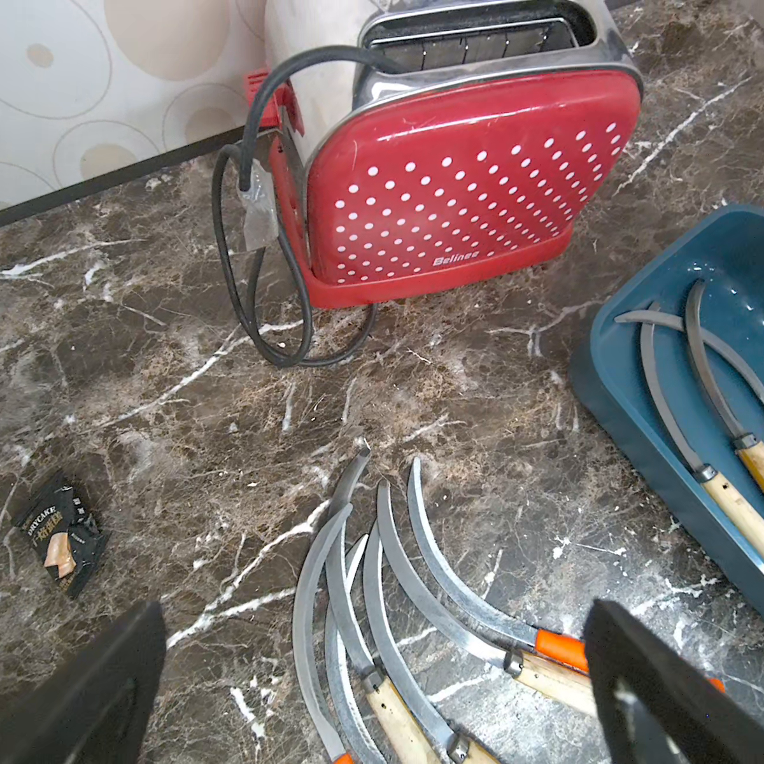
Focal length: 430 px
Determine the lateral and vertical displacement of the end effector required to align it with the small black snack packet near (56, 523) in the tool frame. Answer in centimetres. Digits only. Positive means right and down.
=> (-24.4, 15.0)
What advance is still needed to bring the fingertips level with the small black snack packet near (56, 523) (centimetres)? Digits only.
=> 18.3
